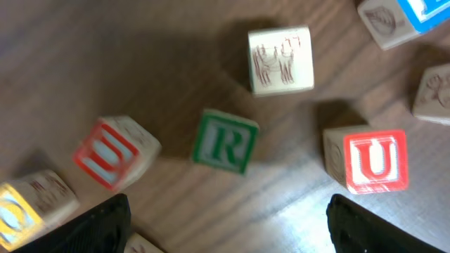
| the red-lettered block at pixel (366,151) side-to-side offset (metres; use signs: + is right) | +0.07 |
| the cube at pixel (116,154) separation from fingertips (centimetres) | 7 |
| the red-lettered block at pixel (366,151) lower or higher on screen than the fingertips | higher |
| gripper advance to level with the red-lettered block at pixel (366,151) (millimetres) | 26 |
